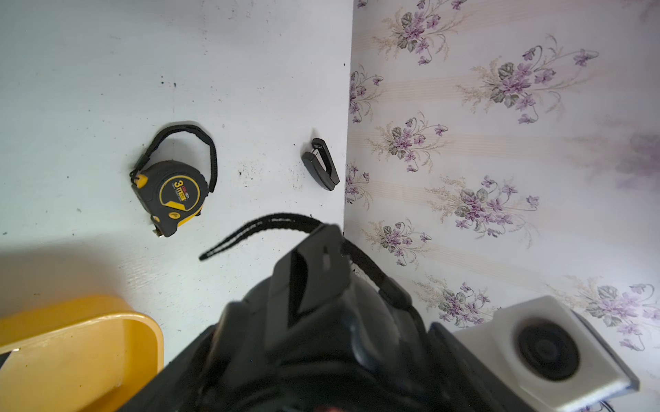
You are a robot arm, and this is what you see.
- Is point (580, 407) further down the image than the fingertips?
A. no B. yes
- B
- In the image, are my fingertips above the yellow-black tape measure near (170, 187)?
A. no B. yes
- A
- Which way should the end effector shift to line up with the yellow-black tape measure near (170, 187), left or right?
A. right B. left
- B
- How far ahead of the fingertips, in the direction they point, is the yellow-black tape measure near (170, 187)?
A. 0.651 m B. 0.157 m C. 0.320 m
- B
